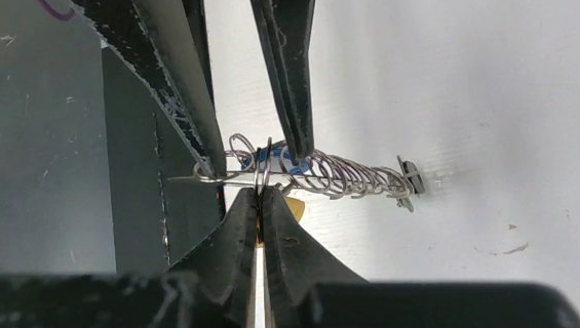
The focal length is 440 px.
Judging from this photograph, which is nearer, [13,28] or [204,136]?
[204,136]

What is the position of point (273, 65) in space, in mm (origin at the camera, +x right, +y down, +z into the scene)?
(-4, -26, 113)

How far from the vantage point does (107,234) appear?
46.1cm

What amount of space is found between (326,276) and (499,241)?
0.986 feet

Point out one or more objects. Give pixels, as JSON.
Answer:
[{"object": "keyring", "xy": [342, 173]}, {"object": "yellow-orange key", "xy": [297, 208]}]

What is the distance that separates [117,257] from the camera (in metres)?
0.452

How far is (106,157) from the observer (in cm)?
46.8

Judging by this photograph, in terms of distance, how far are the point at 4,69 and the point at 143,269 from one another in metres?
0.325

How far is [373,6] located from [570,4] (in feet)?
0.472

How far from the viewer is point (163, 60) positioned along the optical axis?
0.109m

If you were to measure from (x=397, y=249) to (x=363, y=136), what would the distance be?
0.095m

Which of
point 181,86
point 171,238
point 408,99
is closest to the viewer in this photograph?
point 181,86

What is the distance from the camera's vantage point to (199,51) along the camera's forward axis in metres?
0.436

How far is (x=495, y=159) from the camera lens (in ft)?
1.118

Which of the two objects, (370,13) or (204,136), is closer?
(204,136)

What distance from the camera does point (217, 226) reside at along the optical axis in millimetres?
418

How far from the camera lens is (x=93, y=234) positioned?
1.533 ft

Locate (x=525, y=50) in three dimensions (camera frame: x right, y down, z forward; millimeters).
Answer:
(176, -85, 338)
